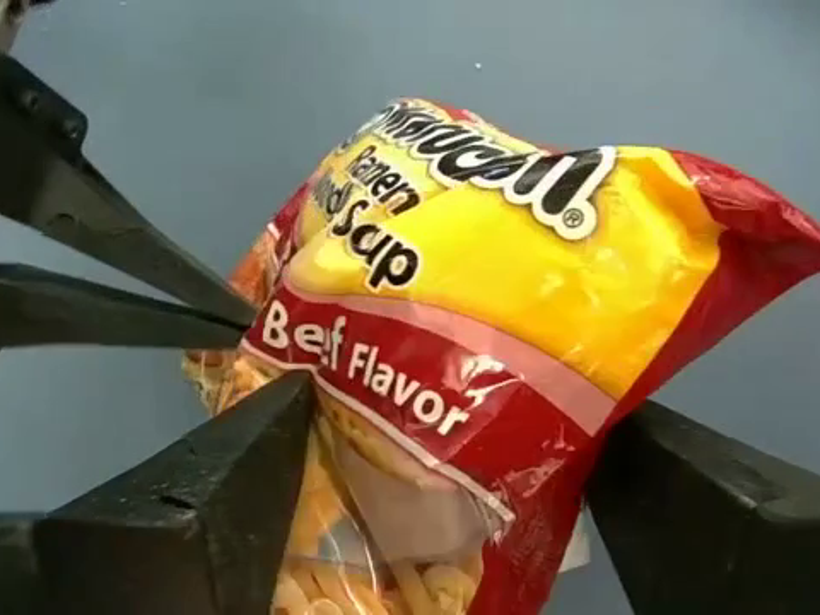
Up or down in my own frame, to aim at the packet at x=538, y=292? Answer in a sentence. In image space, the end effector points at the packet at x=538, y=292 after moving up.
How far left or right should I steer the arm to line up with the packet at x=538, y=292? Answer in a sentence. With respect to the gripper tips, the lateral displacement of the packet at x=538, y=292 is 1.0 centimeters right.
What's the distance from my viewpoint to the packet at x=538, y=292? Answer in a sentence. Relative to the camera, the packet at x=538, y=292 sits at a depth of 8.2 centimeters.
